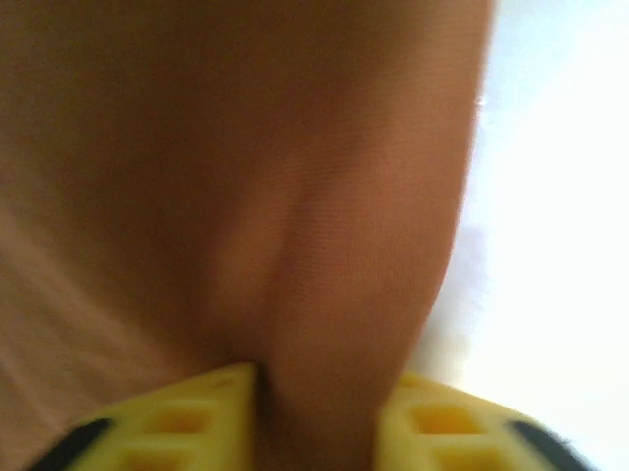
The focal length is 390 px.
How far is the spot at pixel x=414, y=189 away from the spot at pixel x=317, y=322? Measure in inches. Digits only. 1.2
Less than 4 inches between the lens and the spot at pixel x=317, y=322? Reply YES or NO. YES
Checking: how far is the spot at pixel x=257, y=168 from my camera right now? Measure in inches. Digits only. 3.1
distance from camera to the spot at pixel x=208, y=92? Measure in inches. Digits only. 3.0
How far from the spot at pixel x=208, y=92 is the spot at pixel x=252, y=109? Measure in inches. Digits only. 0.4
